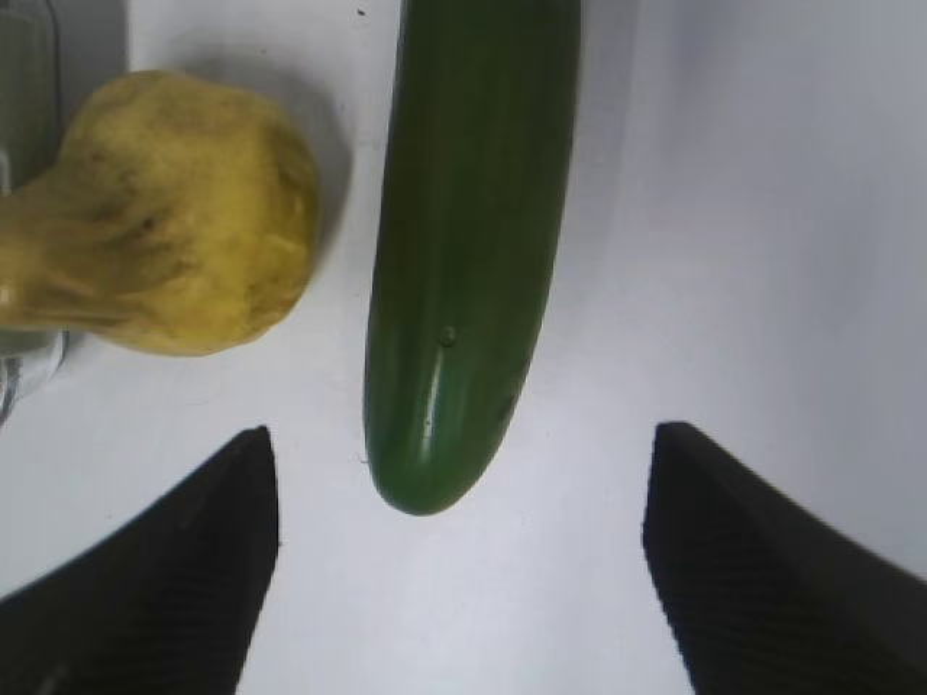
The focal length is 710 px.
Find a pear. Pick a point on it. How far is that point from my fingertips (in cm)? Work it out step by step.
Where the fingertips would meet: at (459, 469), depth ≈ 12.1 cm
Pear: at (175, 217), depth ≈ 15.9 cm
Forward = object depth - fingertip depth = 15.9 - 12.1 = 3.8 cm
Right of the fingertips ≈ -6.4 cm
Down from the fingertips ≈ -4.8 cm
Distance = √(forward² + right² + down²) = √(3.8² + (-6.4)² + (-4.8)²) = 8.9 cm
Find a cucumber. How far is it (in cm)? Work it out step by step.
Pixel: (471, 246)
Edge pixels: (377, 245), (553, 263)
Apparent span = √((553 - 377)² + (263 - 245)²) = 177 px
Real span ≈ 4.7 cm
Distance = focal length · real span / apparent span = 710 · 4.7 / 177 = 18.9 cm
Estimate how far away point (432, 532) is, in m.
0.228
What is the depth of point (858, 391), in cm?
20.6
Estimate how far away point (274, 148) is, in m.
0.174
